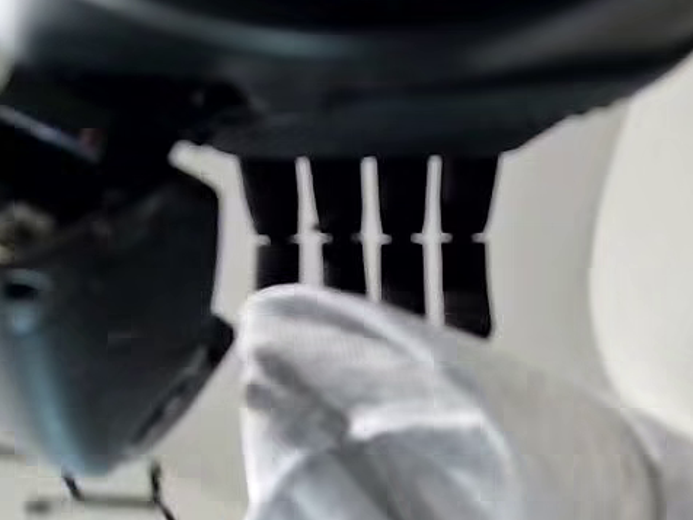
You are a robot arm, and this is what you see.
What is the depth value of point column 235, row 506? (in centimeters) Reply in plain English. I'd say 92.7 cm.
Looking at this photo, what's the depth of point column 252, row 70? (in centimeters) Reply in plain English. Roughly 5.1 cm.
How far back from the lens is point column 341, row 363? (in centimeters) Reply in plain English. Close to 9.6 cm.
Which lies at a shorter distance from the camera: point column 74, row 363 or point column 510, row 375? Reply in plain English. Should be point column 74, row 363.
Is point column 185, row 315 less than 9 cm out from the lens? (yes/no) yes
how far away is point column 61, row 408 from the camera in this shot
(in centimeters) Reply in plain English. That's 5.8 cm.
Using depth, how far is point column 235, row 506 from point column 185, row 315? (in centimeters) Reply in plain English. About 101.5 cm apart.
